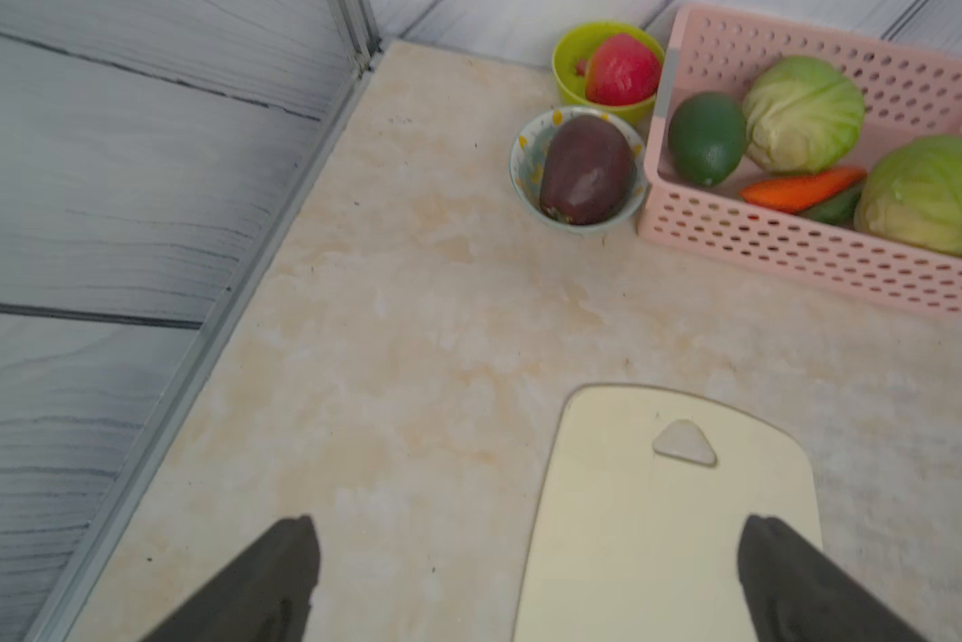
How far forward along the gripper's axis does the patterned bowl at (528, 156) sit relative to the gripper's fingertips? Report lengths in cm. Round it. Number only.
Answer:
33
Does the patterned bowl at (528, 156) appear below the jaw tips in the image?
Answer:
No
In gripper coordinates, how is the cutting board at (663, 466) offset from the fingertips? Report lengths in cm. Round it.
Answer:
right by 11, then down by 18, then forward by 17
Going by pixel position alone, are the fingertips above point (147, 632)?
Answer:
Yes
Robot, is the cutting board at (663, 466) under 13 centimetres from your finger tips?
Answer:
No
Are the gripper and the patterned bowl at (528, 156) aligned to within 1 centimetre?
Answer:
No
